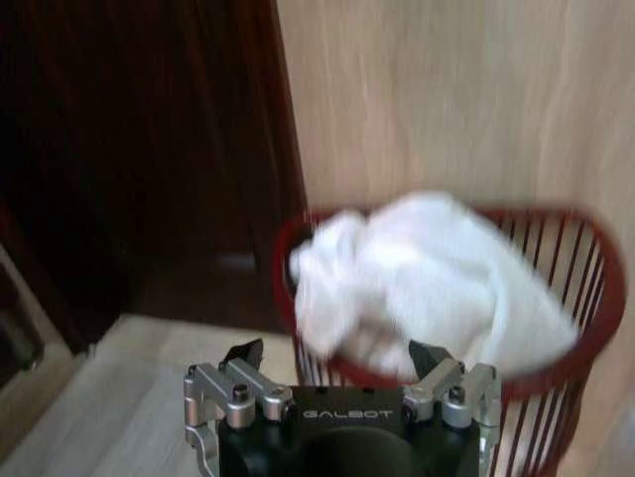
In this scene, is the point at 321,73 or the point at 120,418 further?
the point at 120,418

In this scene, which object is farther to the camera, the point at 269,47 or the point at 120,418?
the point at 120,418

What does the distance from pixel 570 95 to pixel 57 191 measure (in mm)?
1087

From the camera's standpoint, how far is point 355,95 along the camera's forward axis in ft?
1.349

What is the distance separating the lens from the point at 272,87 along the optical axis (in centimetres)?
45.1

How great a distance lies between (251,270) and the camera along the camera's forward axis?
0.754 meters

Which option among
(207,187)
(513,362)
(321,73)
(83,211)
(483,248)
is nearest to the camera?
(513,362)

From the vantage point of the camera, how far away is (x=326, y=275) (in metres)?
0.318

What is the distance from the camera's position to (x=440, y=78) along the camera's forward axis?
1.230 feet

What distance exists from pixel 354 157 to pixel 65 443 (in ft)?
2.799

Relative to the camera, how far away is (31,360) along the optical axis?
964mm

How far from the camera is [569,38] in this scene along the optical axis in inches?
12.83

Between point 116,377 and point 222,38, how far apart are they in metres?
0.738

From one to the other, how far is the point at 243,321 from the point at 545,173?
0.696m

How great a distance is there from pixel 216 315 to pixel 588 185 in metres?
0.800

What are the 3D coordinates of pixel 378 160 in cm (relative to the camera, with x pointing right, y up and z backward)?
(8.0, 8.7, -44.0)

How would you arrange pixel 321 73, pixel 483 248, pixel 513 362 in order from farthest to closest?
pixel 321 73 → pixel 483 248 → pixel 513 362

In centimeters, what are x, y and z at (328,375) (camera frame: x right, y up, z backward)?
(0.8, -9.2, -30.2)

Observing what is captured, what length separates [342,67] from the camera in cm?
40.1

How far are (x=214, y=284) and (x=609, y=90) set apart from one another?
2.544 ft

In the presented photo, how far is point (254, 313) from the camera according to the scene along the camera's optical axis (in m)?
0.818

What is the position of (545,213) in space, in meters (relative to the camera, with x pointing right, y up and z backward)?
(0.275, 0.029, -0.388)
